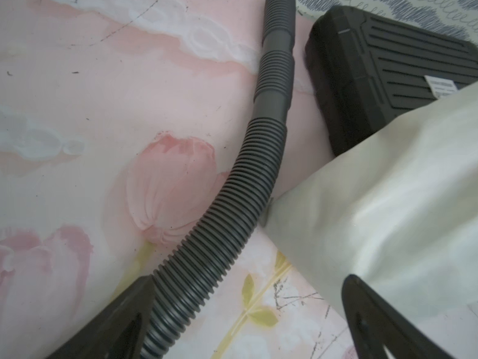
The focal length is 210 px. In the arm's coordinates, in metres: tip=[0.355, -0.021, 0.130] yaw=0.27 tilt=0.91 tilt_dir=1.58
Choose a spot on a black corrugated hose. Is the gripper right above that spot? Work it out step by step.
Black corrugated hose: pixel (189, 273)
Going straight down, the gripper lands at: (217, 277)
Offset right in the picture ≈ -0.022 m
Offset up in the picture ≈ 0.003 m
Picture right, in the arm's axes = (cos(yaw), sin(yaw)) = (cos(0.27), sin(0.27)) = (0.964, 0.267)
Picture up, in the arm's axes = (-sin(yaw), cos(yaw)) = (-0.267, 0.964)
Move = offset right · picture right + offset up · picture up = -0.022 · (0.964, 0.267) + 0.003 · (-0.267, 0.964) = (-0.022, -0.003) m
Goal = tip + move = (0.355, -0.021) + (-0.022, -0.003) = (0.333, -0.024) m
Length of the move = √((-0.022)² + (-0.003)²) = 0.022 m
Lined up (within 0.02 m)? 0.022 ≥ 0.02, so no
